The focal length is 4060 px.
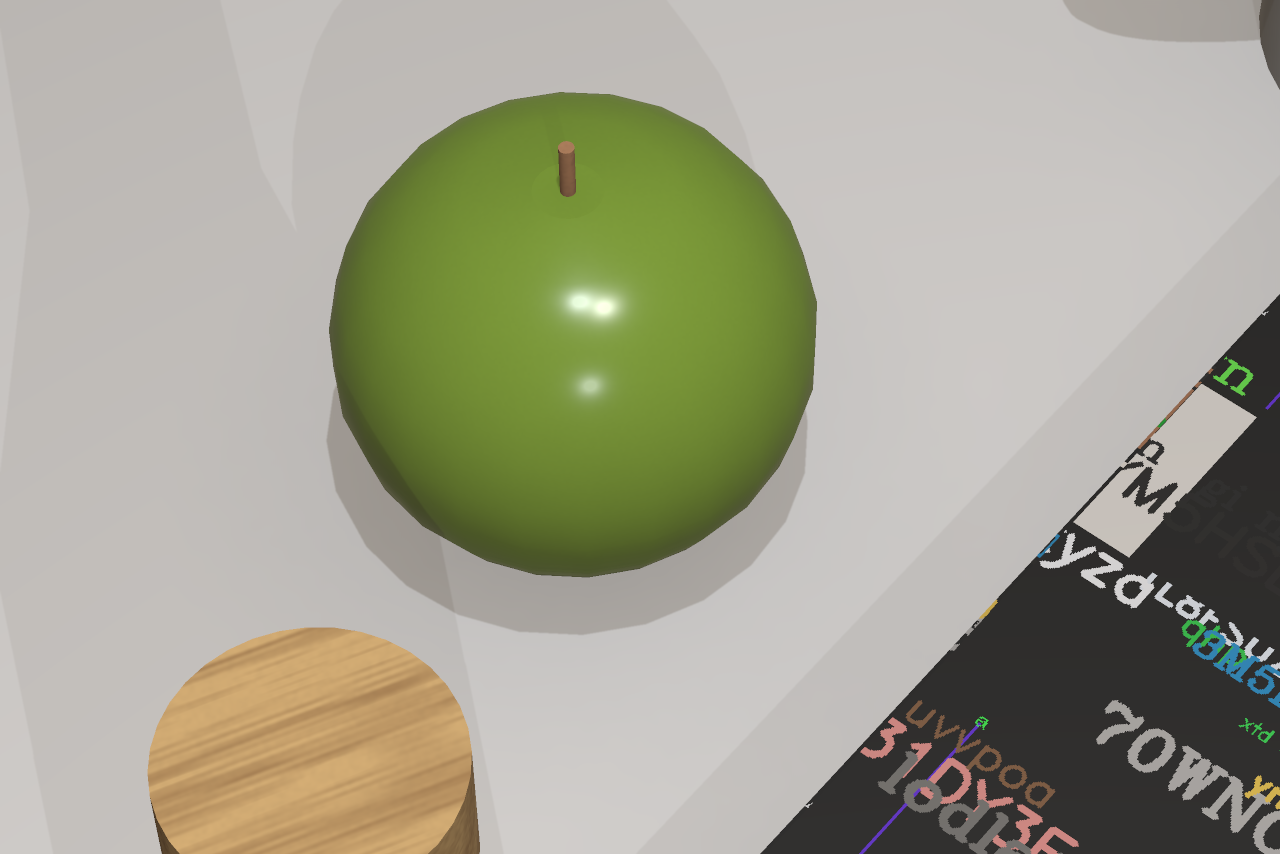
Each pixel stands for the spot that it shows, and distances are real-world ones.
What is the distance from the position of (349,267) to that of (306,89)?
3.93 inches

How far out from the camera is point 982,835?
60.8cm

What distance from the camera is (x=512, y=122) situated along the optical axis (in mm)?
636

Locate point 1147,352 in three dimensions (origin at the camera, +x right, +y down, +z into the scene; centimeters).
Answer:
(8.7, -1.3, 69.3)

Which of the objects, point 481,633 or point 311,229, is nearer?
point 481,633

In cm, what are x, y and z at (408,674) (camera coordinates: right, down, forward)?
(-2.2, 2.3, 38.1)

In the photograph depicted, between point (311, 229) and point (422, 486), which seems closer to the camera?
point (422, 486)

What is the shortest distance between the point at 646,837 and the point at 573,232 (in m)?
0.097

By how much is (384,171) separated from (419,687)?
0.347m

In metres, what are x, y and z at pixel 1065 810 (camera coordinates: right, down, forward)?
(0.064, 0.058, 0.611)

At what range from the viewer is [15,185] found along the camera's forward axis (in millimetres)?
718

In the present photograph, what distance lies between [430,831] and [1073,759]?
10.24 inches

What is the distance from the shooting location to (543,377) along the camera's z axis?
61.4cm

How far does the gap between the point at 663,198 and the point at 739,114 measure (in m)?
0.105

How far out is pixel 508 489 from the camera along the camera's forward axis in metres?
0.623

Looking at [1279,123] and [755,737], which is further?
[1279,123]

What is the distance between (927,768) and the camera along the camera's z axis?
615mm

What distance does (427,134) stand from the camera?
0.724m

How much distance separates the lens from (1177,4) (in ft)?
2.429

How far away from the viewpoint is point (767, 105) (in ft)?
2.386

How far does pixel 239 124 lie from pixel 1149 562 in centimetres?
19.1
